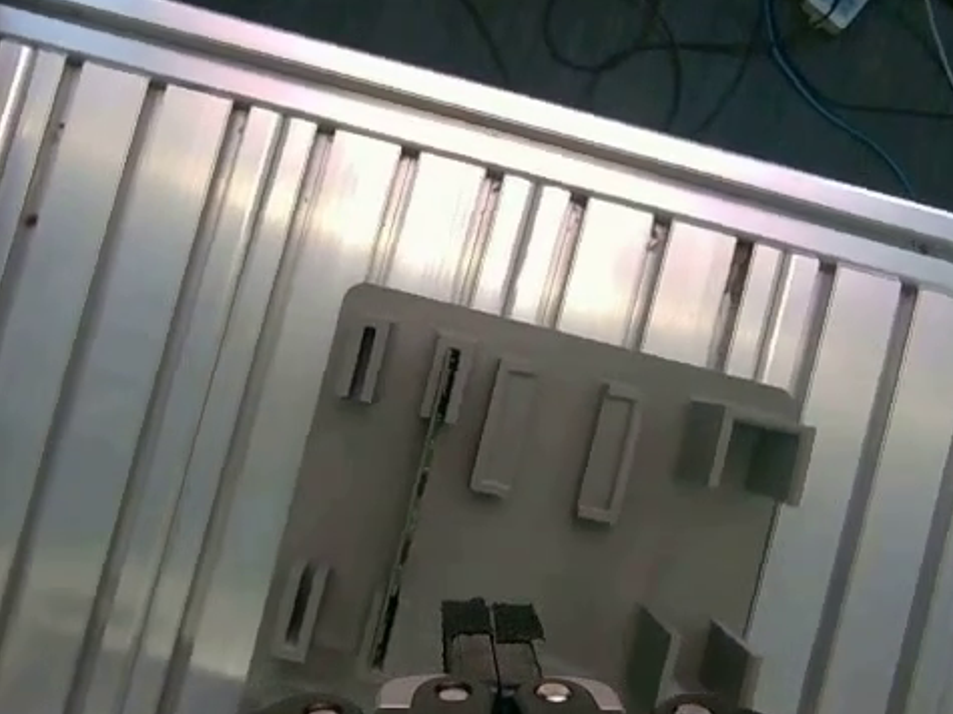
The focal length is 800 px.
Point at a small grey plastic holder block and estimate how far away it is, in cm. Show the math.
Pixel: (546, 496)
Edge pixels: (296, 490), (753, 598)
Size in pixels = sqrt((753 - 296)^2 + (598 - 490)^2) = 470 px
True size: about 20.8 cm
Distance from the camera = focal length * true size / size in pixels = 800 * 20.8 / 470 = 35.4 cm
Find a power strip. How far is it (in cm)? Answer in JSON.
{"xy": [831, 11], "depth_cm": 119.6}
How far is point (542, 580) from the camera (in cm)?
34.7
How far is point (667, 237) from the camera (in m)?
0.37
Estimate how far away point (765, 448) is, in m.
0.34
